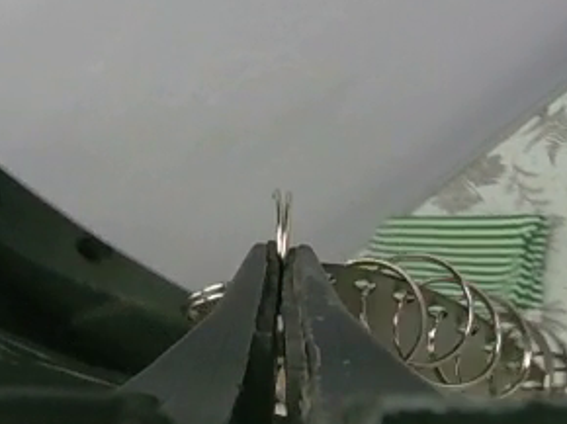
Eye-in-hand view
Operator: Of point [65, 73] and point [245, 231], which sits deeper in the scene?
Robot: When point [65, 73] and point [245, 231] are compared by camera distance, the farther is point [245, 231].
Operator: Report the depth value at point [77, 210].
Robot: Seen from the camera, point [77, 210] lies at a depth of 772mm.
Operator: Checking: how far is point [489, 247] from my camera right now?
Robot: The distance from the camera to point [489, 247] comes out to 706mm.
Operator: Give the 3D distance separating point [489, 247] and point [65, 73].
Robot: The Euclidean distance from point [489, 247] to point [65, 73] measures 425mm.
Operator: Please compare point [262, 45] and point [544, 49] and say which is nearer to the camera.
Robot: Between point [544, 49] and point [262, 45], the nearer to the camera turns out to be point [262, 45].
Operator: What's the as-the-crow-flies distance from point [245, 231] to point [544, 49]?
Robot: The distance separating point [245, 231] and point [544, 49] is roughly 407mm.
Operator: Along the viewing direction, how far away is point [14, 114]?
Robot: The distance from the camera to point [14, 114] comes out to 707mm.
Operator: How far off is point [262, 45] from point [14, 114]?
Robot: The vector from point [14, 114] to point [262, 45] has a length of 247mm.
